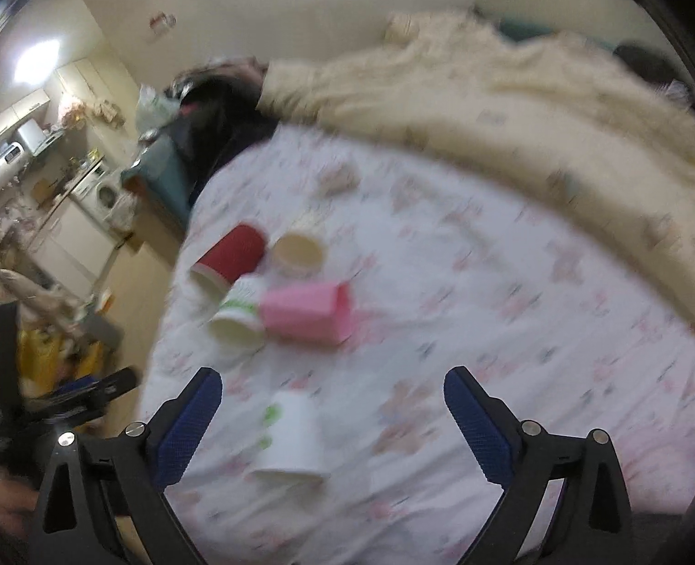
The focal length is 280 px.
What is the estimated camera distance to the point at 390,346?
11.78 inches

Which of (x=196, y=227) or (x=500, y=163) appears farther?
(x=196, y=227)

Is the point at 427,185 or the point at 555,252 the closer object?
the point at 555,252

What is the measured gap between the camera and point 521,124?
34.5cm

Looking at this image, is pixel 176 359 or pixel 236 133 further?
pixel 236 133

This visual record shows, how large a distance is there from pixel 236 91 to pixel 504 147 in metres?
1.08

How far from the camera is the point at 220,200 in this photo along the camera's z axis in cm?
59.4

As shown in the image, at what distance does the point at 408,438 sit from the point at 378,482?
0.05 meters

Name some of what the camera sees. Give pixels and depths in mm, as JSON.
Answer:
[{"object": "white cup", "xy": [294, 439], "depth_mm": 208}]

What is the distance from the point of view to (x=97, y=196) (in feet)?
6.13

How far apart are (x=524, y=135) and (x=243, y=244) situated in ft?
1.53

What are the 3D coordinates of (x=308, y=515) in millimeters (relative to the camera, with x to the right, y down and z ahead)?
(-33, 217, 195)

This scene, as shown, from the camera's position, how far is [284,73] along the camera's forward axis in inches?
37.11

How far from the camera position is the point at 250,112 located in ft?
3.22

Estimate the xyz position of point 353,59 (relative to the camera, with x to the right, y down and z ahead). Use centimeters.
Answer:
(4.3, -102.2, 99.6)

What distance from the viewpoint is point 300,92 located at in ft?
2.49

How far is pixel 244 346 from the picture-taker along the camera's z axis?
336mm

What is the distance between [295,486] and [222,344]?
0.725 feet
